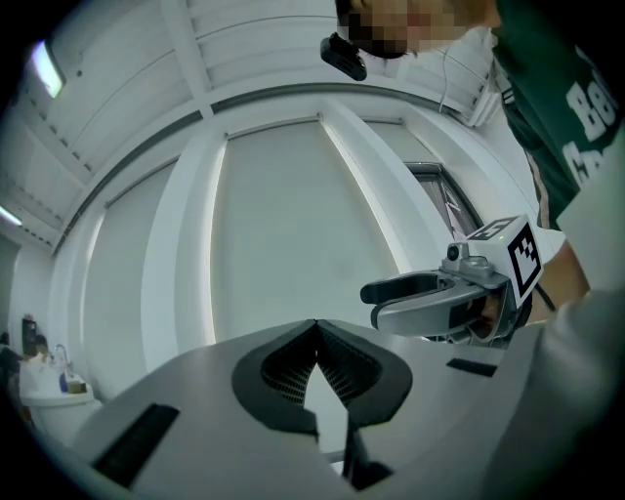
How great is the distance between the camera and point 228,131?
0.81m

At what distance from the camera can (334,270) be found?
52.0 cm

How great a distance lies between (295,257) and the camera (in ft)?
1.78

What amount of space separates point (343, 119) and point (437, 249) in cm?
77.1

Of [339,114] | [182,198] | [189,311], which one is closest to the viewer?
[189,311]

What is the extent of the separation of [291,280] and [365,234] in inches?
13.14

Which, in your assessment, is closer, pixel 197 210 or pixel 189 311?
pixel 189 311

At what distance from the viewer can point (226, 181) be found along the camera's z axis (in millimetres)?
700

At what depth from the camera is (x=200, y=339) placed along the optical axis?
15.49 inches

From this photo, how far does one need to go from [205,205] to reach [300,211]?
1.507 feet

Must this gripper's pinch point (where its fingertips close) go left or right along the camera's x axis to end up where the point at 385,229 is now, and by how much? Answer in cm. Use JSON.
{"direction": "right", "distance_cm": 27.1}

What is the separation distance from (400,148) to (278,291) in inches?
45.71

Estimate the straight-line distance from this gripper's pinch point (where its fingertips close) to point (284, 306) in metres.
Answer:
0.42

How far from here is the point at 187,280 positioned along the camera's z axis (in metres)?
0.41

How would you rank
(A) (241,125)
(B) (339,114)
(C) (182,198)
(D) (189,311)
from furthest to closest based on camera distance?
(A) (241,125) → (B) (339,114) → (C) (182,198) → (D) (189,311)

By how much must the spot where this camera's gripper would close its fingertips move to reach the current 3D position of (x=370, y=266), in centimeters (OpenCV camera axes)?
(20.0, 0.4, 40.8)

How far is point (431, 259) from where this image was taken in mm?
365

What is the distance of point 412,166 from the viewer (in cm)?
77.8

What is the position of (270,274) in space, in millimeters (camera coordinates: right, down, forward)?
(-160, 90, 524)

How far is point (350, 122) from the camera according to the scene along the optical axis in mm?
581

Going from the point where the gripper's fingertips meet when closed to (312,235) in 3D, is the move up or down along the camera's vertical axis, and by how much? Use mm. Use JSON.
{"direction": "up", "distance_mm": 110}

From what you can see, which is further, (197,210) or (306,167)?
(306,167)

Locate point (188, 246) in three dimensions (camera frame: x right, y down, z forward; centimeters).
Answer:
(-46.6, -1.4, 45.6)

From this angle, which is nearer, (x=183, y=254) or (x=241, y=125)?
(x=183, y=254)

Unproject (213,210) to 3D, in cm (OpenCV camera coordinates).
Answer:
(-49.6, -19.8, 63.6)

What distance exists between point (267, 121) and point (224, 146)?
1.179 ft

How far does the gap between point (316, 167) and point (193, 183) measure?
593 mm
